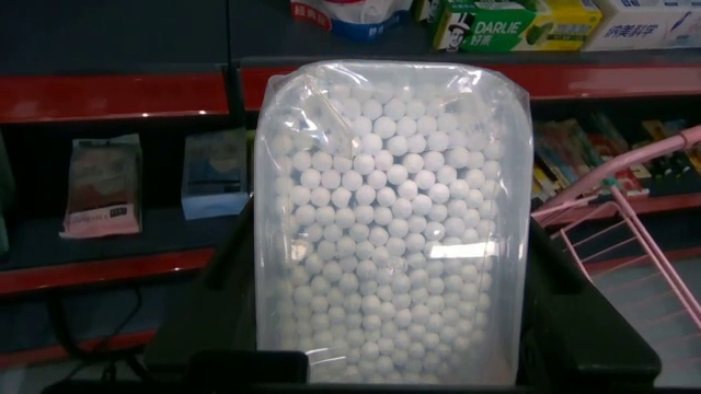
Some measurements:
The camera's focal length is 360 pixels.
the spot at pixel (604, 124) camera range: 96.8 cm.
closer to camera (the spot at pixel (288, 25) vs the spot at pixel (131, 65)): The spot at pixel (131, 65).
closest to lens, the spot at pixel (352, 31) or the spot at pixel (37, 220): The spot at pixel (352, 31).
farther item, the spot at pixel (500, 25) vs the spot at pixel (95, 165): The spot at pixel (95, 165).
